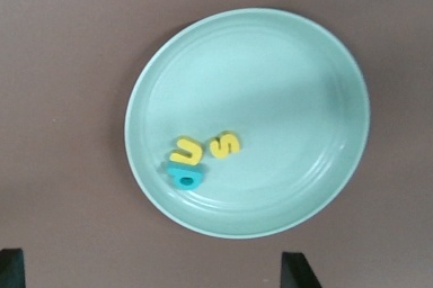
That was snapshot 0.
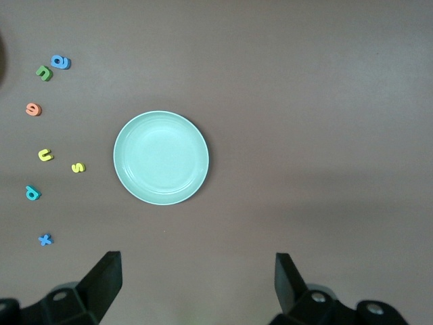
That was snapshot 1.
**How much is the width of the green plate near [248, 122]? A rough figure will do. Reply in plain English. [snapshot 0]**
Around 0.20 m across.

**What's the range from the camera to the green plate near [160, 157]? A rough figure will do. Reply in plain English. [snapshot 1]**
Maybe 0.56 m.

